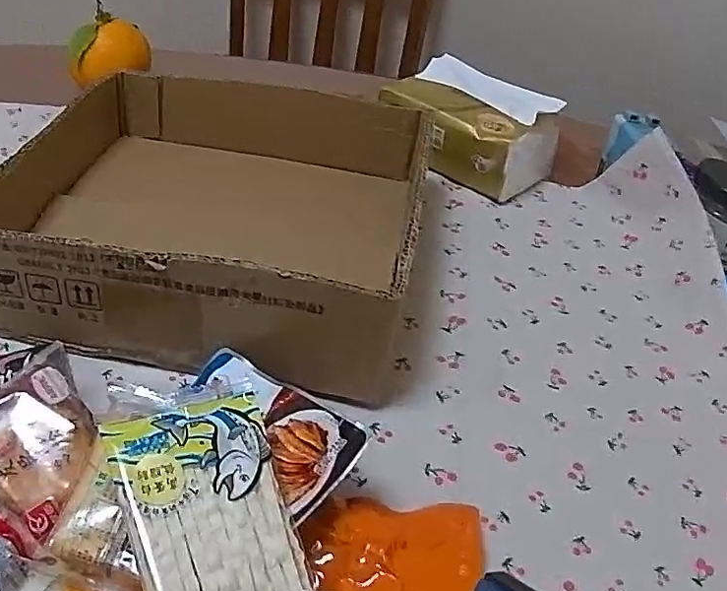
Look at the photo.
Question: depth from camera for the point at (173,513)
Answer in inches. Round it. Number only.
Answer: 11

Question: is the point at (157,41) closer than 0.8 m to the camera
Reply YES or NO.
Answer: NO

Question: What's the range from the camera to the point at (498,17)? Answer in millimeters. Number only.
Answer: 1365

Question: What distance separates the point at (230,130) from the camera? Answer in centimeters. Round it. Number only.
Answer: 58

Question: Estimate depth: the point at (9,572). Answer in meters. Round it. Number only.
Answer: 0.27

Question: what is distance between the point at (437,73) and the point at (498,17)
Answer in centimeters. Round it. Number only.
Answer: 81

